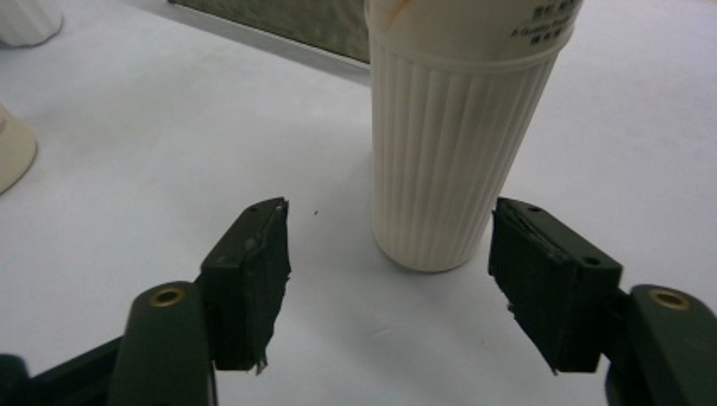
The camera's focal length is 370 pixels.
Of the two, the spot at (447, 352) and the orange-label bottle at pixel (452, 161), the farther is the spot at (447, 352).
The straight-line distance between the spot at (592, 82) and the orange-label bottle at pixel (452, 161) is twenty centimetres.
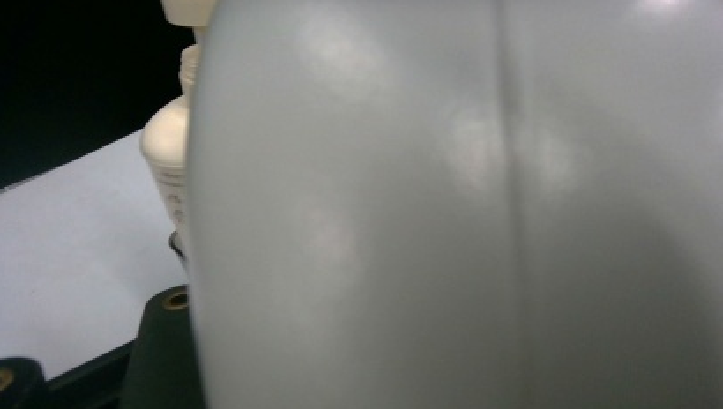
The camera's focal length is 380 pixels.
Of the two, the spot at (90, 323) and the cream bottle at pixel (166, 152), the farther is the spot at (90, 323).
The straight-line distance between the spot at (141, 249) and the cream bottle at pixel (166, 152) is twenty-one centimetres.
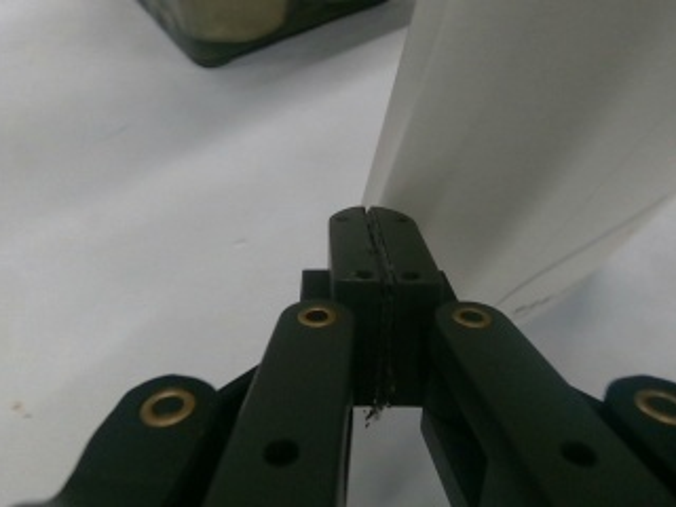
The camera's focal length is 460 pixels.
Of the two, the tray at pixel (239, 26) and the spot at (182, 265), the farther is the tray at pixel (239, 26).
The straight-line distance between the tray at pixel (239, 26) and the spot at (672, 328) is nineteen centimetres.
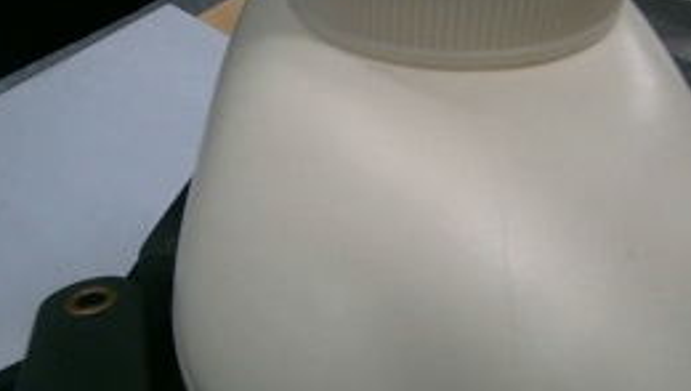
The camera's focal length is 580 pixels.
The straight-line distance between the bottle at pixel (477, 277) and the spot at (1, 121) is thirty-eight centimetres.
